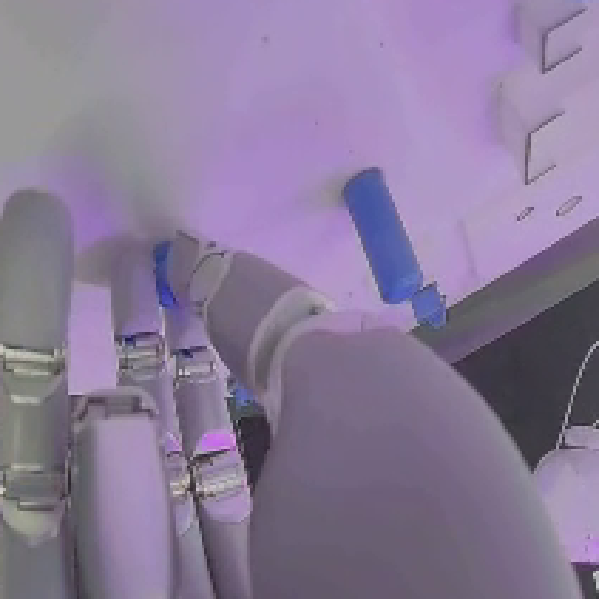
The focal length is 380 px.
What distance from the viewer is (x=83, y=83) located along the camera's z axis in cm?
8.3

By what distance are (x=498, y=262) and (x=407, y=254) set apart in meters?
0.219

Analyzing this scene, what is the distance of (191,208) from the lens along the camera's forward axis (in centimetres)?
13.6

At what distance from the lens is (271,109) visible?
0.115m

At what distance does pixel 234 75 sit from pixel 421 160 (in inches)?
3.61

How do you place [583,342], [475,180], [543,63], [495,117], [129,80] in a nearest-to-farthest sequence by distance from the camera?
[129,80], [543,63], [495,117], [475,180], [583,342]

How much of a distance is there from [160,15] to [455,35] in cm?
8.9

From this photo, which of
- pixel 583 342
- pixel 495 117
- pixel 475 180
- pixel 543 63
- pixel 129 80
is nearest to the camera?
pixel 129 80

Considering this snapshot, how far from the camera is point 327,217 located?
0.171 m

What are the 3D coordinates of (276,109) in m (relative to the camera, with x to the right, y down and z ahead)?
(-0.007, -0.048, 0.116)

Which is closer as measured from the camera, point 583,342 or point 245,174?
point 245,174

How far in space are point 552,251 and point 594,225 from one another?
53mm

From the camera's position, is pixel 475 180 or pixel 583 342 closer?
pixel 475 180

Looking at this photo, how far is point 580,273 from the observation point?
0.506 meters

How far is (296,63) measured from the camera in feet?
0.345

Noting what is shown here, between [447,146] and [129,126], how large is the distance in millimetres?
126

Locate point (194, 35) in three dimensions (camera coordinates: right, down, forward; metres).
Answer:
(-0.025, -0.054, 0.087)

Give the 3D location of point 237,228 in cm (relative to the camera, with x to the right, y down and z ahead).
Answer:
(-2.5, -2.4, 15.6)

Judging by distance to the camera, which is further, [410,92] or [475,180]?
[475,180]

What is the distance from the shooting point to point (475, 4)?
0.103 meters

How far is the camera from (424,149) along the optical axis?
0.155m

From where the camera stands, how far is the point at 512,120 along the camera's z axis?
0.463 ft

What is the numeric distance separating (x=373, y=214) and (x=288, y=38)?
0.185 feet
